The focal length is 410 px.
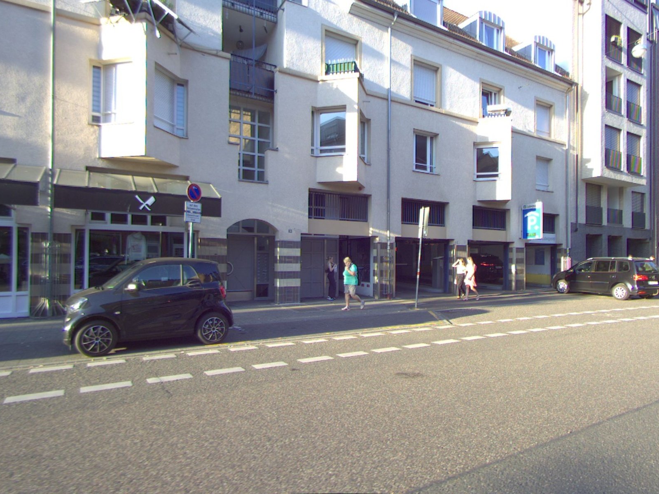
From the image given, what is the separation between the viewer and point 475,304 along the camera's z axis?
13606mm

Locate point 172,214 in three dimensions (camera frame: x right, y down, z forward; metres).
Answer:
(-4.62, -0.91, 12.08)

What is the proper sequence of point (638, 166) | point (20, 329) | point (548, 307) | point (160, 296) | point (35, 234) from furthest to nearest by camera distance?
point (638, 166) → point (548, 307) → point (35, 234) → point (20, 329) → point (160, 296)

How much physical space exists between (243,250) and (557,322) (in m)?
9.85

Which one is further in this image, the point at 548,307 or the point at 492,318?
the point at 548,307

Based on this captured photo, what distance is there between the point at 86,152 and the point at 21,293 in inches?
148

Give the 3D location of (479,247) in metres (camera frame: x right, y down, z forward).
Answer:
(9.72, 0.03, 26.01)

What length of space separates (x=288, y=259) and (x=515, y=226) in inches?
469

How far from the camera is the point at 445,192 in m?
17.0

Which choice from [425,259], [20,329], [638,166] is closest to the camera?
[20,329]

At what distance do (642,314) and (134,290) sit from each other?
1249 cm

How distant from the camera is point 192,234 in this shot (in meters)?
12.2

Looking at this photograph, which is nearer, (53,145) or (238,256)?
(53,145)

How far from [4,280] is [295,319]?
754 centimetres

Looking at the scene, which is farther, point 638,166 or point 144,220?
point 638,166

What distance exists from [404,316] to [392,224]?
5466 millimetres

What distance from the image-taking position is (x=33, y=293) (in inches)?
401

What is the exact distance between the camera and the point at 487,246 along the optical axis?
2555 centimetres

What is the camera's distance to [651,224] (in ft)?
85.3

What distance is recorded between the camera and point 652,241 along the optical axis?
26120mm

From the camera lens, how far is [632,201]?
25.1m

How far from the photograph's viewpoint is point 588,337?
7.51 metres

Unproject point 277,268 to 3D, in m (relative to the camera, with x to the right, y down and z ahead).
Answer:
(-1.69, 0.66, 13.33)
